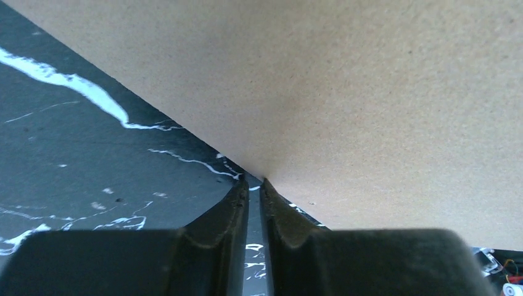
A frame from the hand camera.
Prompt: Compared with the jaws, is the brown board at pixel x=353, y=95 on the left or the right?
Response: Right!

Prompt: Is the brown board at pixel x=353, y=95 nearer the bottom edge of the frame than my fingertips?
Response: No

